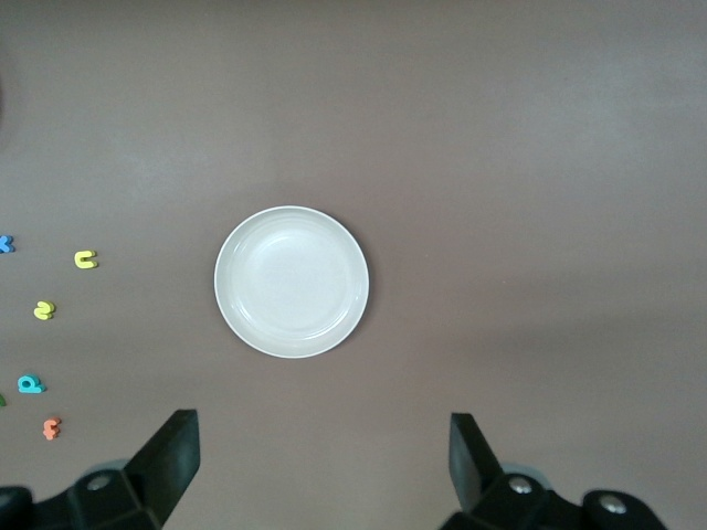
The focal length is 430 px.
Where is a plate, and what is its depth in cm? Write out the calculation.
Position in the image: (291, 276)
Opposite edges: (214, 281), (368, 281)
Apparent span = 368 - 214 = 154 px
True span ≈ 19.9 cm
Distance from the camera = focal length · true span / apparent span = 430 · 19.9 / 154 = 55.6 cm
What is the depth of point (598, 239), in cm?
55.6
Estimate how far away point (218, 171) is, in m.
0.555
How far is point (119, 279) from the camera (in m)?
0.579
